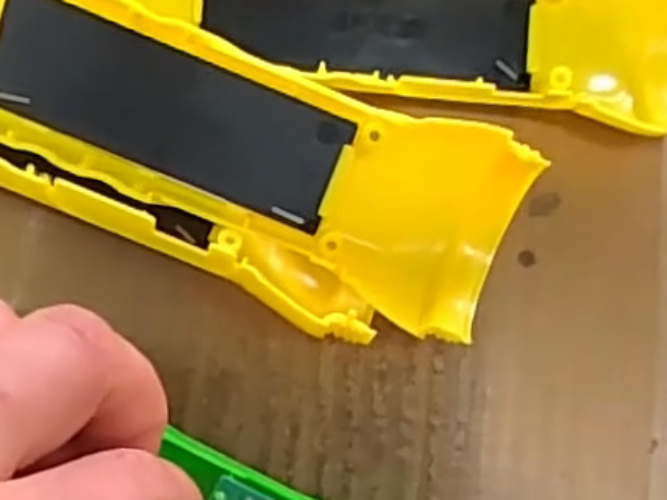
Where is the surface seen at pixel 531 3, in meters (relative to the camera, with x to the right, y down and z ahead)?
(0.056, -0.068, 0.281)

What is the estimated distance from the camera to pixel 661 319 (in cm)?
27.7

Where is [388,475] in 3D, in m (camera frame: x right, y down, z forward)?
(0.015, 0.062, 0.256)

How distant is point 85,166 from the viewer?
0.238 meters

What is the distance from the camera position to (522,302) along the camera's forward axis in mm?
271

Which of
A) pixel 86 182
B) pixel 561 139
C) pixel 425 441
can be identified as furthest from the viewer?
pixel 561 139

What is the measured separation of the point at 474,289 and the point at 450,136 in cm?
4.3

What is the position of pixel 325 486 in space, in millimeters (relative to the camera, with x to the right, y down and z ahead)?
(-2, 65, 253)

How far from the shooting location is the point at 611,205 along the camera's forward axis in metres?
0.284

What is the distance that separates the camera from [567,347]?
0.271 meters

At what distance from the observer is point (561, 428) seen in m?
0.267

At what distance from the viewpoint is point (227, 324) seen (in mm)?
260

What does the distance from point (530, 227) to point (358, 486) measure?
3.53 inches

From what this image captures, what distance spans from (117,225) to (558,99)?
0.123 metres

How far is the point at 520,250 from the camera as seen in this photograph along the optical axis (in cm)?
27.5

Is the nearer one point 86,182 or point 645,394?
point 86,182

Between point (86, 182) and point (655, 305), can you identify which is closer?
point (86, 182)

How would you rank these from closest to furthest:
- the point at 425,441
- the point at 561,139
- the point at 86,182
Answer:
the point at 86,182 < the point at 425,441 < the point at 561,139

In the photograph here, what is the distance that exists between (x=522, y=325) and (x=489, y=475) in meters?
0.044

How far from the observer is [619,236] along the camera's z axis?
282 millimetres

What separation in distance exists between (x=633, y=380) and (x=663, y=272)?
3.3cm

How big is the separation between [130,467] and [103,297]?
92mm
